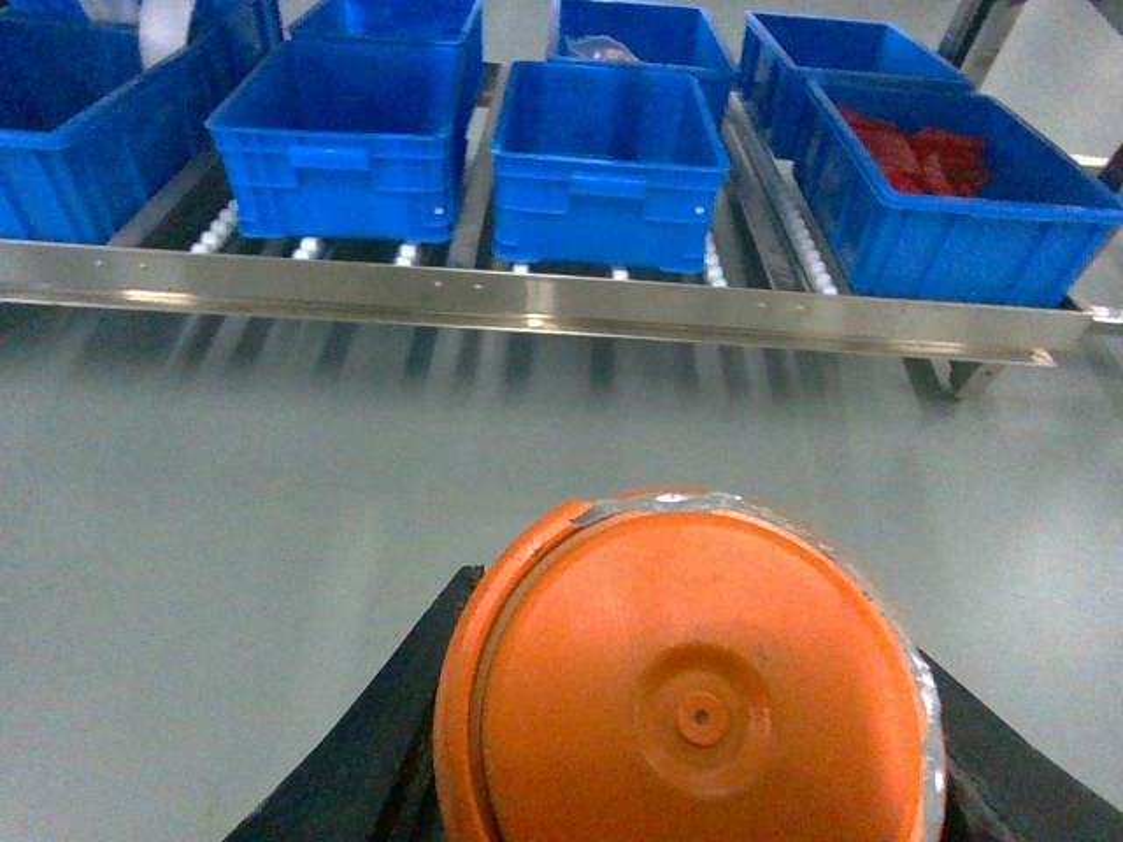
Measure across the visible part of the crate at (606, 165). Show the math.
Physical size ≈ 30.8 cm
Edges: (496, 158), (724, 173)
Size in the image = √((724 − 496)² + (173 − 158)²) = 228 px
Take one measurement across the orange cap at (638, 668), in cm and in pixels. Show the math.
Physical size ≈ 4.4 cm
Edges: (444, 668), (911, 668)
Size in the image = 911 − 444 = 467 px
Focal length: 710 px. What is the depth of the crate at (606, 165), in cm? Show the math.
Distance = focal length × physical size / size in the image = 710 × 30.8 / 228 = 95.9 cm
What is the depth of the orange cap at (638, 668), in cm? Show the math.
Distance = focal length × physical size / size in the image = 710 × 4.4 / 467 = 6.7 cm
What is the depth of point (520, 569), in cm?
7.6
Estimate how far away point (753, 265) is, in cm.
113.0
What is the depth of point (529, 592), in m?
0.069
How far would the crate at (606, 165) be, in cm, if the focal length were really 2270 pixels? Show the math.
Distance = focal length × physical size / size in the image = 2270 × 30.8 / 228 = 306.6 cm
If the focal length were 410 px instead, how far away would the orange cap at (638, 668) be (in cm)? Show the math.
Distance = focal length × physical size / size in the image = 410 × 4.4 / 467 = 3.9 cm
